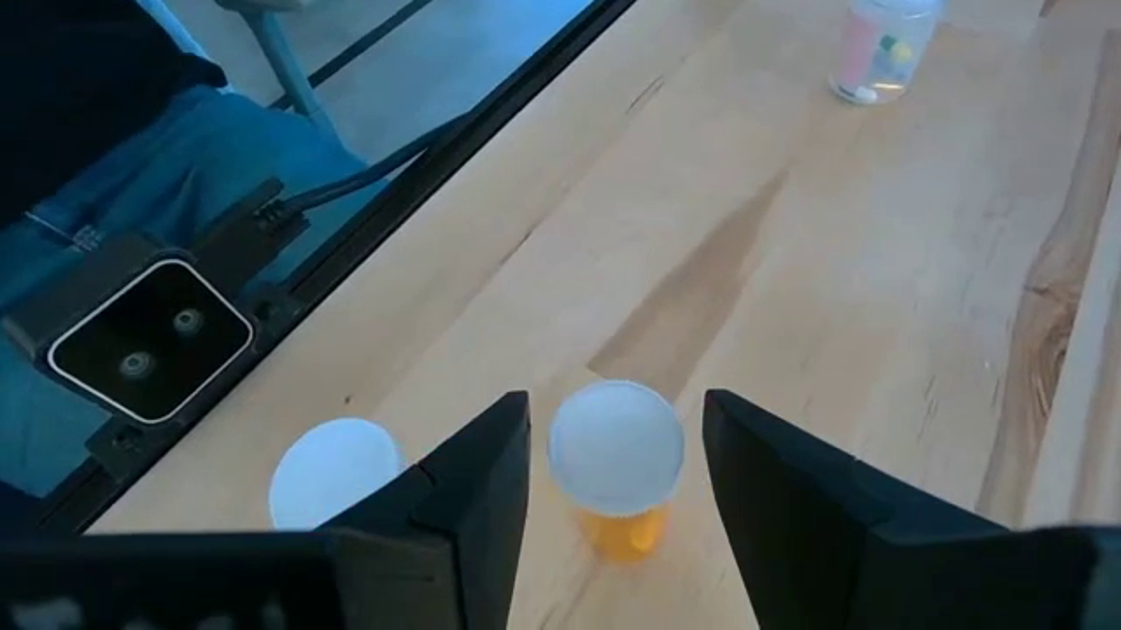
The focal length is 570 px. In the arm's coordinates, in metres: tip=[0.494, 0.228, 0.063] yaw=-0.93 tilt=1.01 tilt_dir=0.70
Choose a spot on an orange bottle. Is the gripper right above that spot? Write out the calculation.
Orange bottle: pixel (617, 471)
Spot straight below the gripper: (627, 413)
Error right in the image ≈ -0.002 m
Error up in the image ≈ -0.015 m
Image right, in the arm's axes = (cos(yaw), sin(yaw)) = (cos(-0.93), sin(-0.93)) = (0.598, -0.802)
Image up, in the arm's axes = (-sin(yaw), cos(yaw)) = (0.802, 0.598)
Move = error right · image right + error up · image up = -0.002 · (0.598, -0.802) + (-0.015) · (0.802, 0.598) = (-0.013, -0.007) m
New position = tip + move = (0.494, 0.228) + (-0.013, -0.007) = (0.481, 0.221) m
Length of the move = √((-0.013)² + (-0.007)²) = 0.015 m
Lined up (within 0.02 m)? 0.015 < 0.02, so yes
